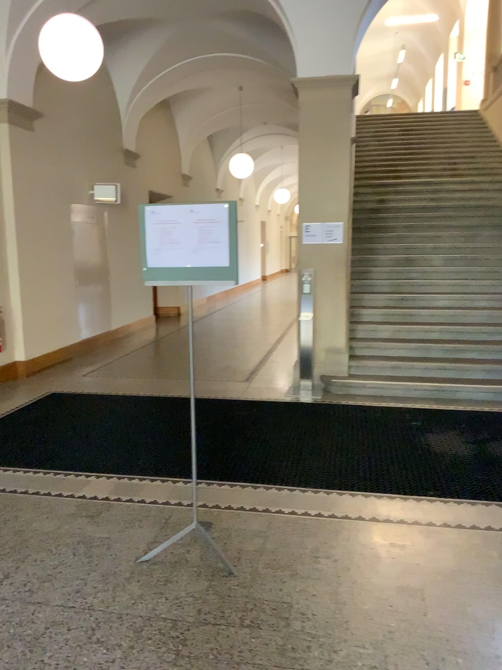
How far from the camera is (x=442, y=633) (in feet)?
7.58

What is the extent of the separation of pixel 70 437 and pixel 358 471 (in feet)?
7.76

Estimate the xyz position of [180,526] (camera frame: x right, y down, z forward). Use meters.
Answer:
(-0.40, 1.13, 3.19)

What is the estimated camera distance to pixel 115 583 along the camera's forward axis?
8.72ft

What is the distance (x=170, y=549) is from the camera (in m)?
2.94

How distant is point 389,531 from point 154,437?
7.20 feet

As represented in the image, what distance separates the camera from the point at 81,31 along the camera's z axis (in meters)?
4.34

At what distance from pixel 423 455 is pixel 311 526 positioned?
54.5 inches

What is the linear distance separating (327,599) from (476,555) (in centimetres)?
89

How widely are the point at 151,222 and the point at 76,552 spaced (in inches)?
69.2

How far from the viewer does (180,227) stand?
8.93ft

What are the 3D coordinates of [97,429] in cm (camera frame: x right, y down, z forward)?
(-132, 88, 482)

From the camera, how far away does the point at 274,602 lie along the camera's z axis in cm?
251

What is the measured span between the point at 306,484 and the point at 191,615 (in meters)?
1.46

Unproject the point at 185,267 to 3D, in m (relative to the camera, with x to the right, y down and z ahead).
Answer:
(-0.31, -0.30, 2.73)

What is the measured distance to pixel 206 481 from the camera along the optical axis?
149 inches

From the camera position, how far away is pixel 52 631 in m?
2.34

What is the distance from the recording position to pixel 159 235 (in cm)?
274
